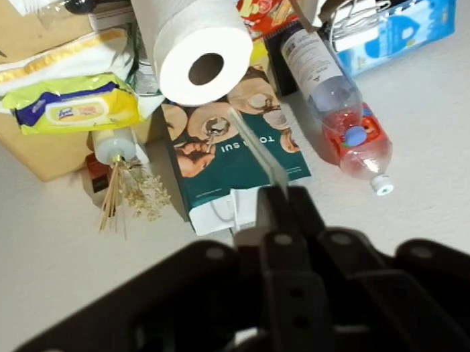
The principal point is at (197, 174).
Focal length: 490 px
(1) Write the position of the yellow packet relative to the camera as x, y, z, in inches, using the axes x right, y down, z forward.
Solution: (-8.4, -4.7, 33.3)
